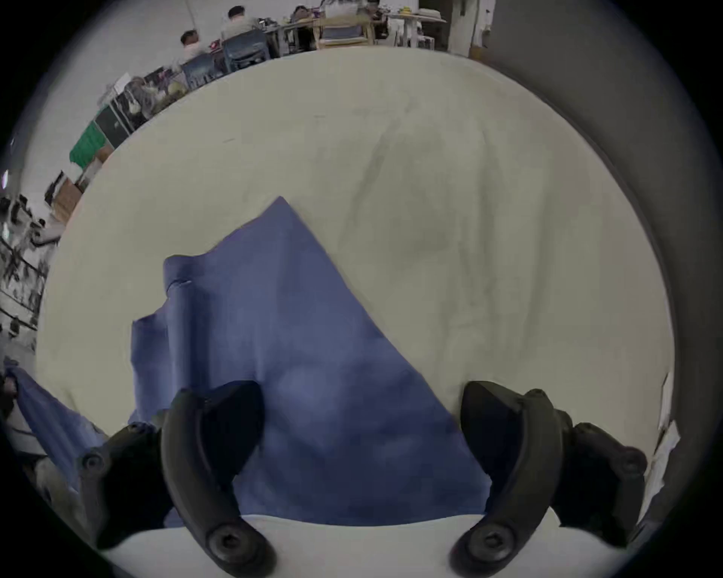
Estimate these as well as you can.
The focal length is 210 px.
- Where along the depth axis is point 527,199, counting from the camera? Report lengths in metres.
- Roughly 0.121 m.
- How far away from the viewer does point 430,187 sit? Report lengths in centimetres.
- It's about 12.6 cm away.
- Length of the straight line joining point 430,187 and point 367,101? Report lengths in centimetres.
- It comes to 14.0 cm.
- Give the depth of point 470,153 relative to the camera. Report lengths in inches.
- Somewhere near 5.3 in.
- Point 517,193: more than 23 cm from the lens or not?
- no
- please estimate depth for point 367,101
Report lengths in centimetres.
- 16.6 cm.
